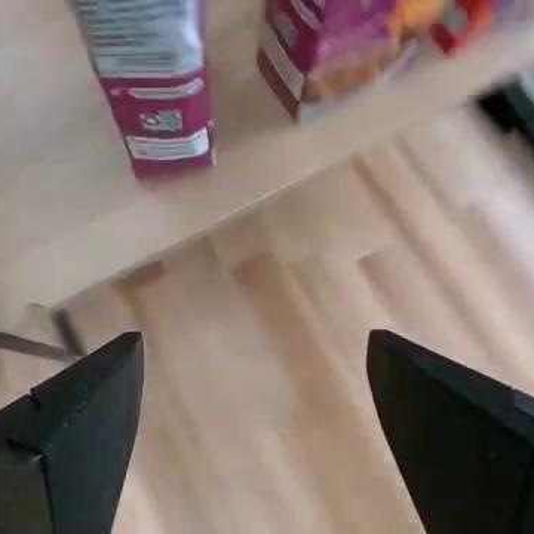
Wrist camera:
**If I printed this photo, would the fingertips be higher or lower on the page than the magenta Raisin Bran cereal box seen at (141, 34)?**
Lower

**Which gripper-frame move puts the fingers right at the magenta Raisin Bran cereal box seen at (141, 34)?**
Left 1.3 inches, up 2.8 inches, forward 2.8 inches

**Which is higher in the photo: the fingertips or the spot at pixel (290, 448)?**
The fingertips

